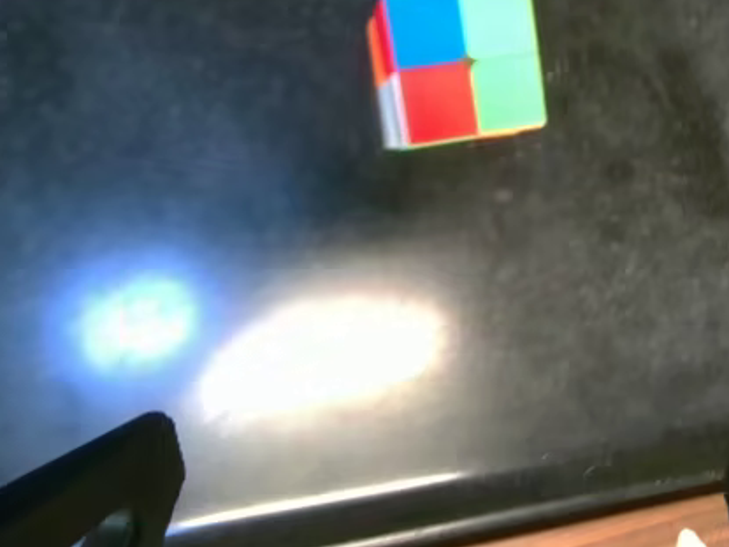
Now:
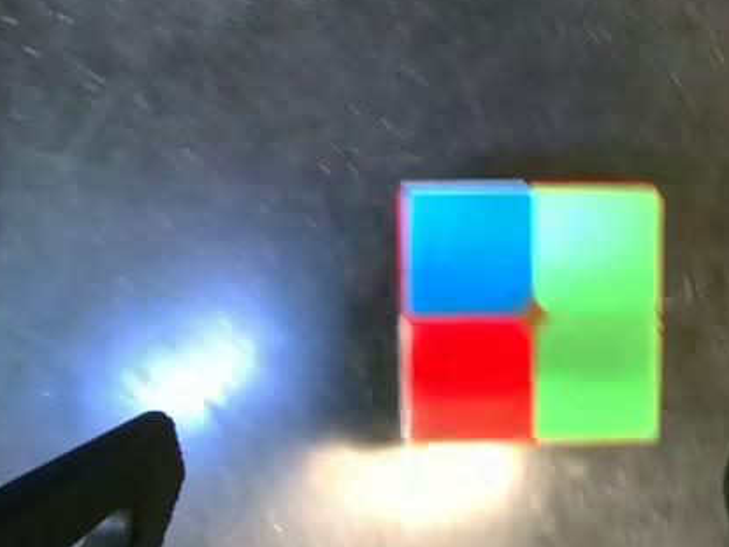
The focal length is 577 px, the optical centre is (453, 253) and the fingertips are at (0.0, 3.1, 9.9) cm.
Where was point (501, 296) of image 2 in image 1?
[447, 50]
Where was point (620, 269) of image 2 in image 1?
[512, 27]
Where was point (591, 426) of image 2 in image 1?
[509, 122]
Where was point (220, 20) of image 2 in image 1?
out of view
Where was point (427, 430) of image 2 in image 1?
[416, 134]
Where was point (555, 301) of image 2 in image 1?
[478, 51]
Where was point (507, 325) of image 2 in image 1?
[453, 65]
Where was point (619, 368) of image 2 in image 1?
[519, 84]
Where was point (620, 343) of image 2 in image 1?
[518, 69]
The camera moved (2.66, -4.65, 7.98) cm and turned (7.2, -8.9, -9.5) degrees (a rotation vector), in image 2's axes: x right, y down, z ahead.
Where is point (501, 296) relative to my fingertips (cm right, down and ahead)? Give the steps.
Match in image 1: (447, 50)
Lens distortion: small
Without the rotation = (447, 50) rotated by (-7.2, 8.9, 9.5) degrees = (563, 135)
Parallax in y = 135 - 296 = -161 px
Pixels from centre = 135 - 253 = -118 px
Depth = (focal length × move down - pixels from centre × move ahead) / parallax = (577 × (-4.65) - (-118) × 7.98) / (-161) = (-2683.05 - (-941.64)) / (-161) = -1741.41 / (-161) = 10.8 cm
Right of the camera = (x - centre x) × depth / focal length = (501 - 453) × 10.8 / 577 = 0.9 cm
Down from the camera = (y - centre y) × depth / focal length = (296 - 253) × 10.8 / 577 = 0.8 cm
From the fingertips = (right, down, depth) - fingertips = (0.9, 0.8, 10.8) - (0.0, 3.1, 9.9) = (0.9, -2.3, 0.9) cm
If I closed now, would that point be between the fingertips? no
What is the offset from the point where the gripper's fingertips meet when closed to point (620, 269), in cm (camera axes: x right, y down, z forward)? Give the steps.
Match in image 1: (512, 27)
Lens distortion: small
Without the rotation = (512, 27) rotated by (-7.2, 8.9, 9.5) degrees = (631, 121)
Parallax in y = 121 - 269 = -148 px
Pixels from centre = 121 - 253 = -132 px
Depth = (focal length × move down - pixels from centre × move ahead) / parallax = (577 × (-4.65) - (-132) × 7.98) / (-148) = (-2683.05 - (-1053.36)) / (-148) = -1629.69 / (-148) = 11.0 cm
Right of the camera = (x - centre x) × depth / focal length = (620 - 453) × 11.0 / 577 = 3.2 cm
Down from the camera = (y - centre y) × depth / focal length = (269 - 253) × 11.0 / 577 = 0.3 cm
From the fingertips = (right, down, depth) - fingertips = (3.2, 0.3, 11.0) - (0.0, 3.1, 9.9) = (3.2, -2.8, 1.1) cm
If I closed now, would that point be between the fingertips? no
